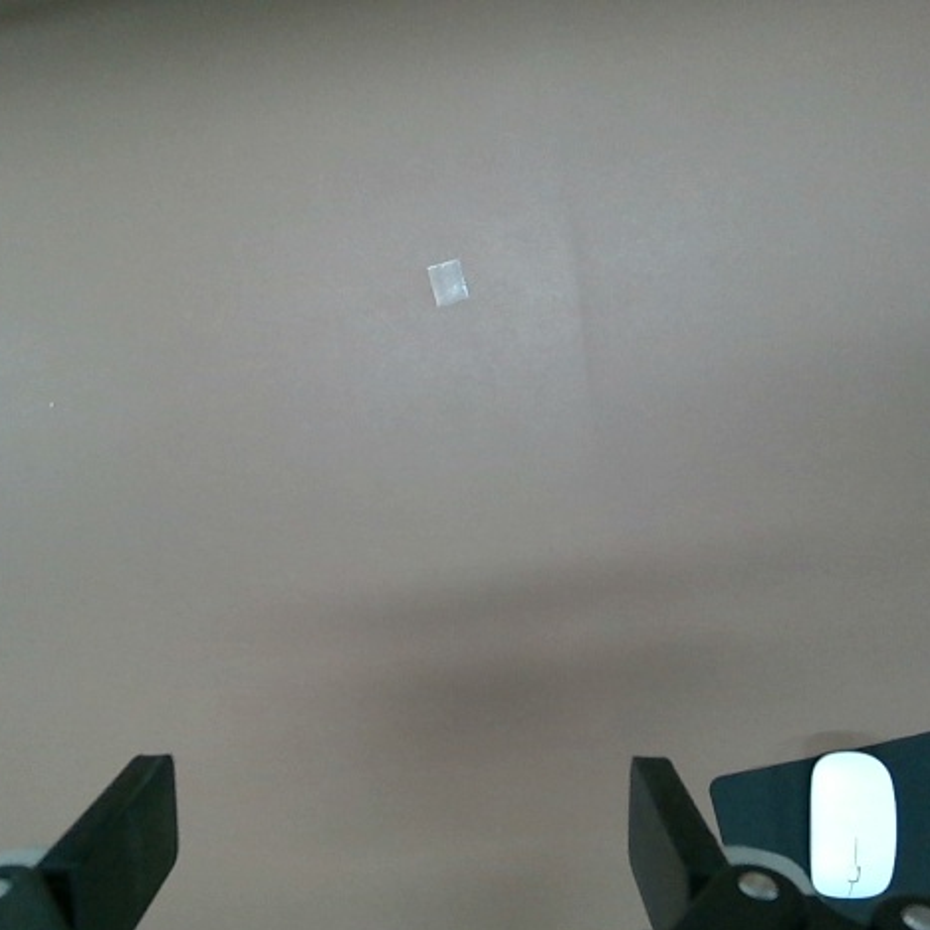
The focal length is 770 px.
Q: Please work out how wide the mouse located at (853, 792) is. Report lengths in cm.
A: 5.6 cm
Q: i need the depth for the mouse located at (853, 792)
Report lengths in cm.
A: 54.5 cm
